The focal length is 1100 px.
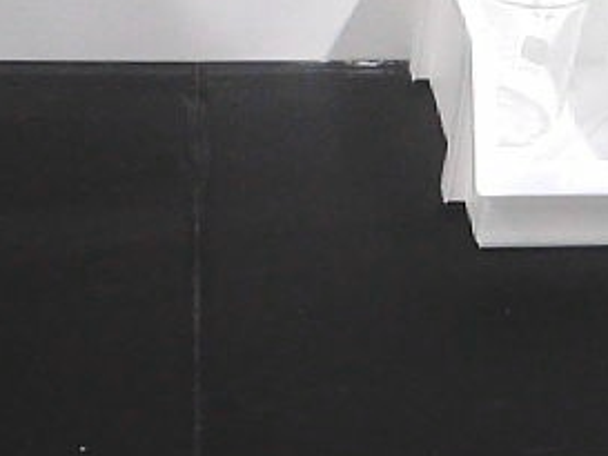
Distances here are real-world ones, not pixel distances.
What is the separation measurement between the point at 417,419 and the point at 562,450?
65mm

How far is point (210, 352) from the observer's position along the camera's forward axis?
20.53 inches

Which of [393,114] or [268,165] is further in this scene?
[393,114]

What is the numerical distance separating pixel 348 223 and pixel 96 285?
14.1 centimetres

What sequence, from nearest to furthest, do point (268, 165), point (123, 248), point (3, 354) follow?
point (3, 354) → point (123, 248) → point (268, 165)

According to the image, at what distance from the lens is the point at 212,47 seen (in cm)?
73.1

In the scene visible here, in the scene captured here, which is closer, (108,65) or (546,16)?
(546,16)

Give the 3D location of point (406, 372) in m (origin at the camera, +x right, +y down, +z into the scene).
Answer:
(0.048, 0.068, 0.517)

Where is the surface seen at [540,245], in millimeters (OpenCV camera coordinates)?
(127, 10, 591)

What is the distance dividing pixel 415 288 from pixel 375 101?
17.8 centimetres

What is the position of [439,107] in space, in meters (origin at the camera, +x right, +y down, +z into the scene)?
(0.084, -0.074, 0.680)

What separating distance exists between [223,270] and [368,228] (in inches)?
3.37

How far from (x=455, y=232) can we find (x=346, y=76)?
0.559 feet

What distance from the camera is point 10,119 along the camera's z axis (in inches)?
26.39

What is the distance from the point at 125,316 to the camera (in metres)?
0.539

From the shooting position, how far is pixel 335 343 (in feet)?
1.740

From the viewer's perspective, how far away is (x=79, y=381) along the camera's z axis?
50.3 cm

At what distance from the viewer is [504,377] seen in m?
0.517

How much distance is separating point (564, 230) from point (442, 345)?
0.103 meters

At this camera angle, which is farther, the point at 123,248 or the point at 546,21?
the point at 546,21

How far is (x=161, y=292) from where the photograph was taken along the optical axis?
1.815 feet

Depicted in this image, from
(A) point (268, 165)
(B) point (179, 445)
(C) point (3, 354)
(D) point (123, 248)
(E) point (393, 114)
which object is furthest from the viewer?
(E) point (393, 114)

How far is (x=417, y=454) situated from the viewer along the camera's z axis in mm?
478
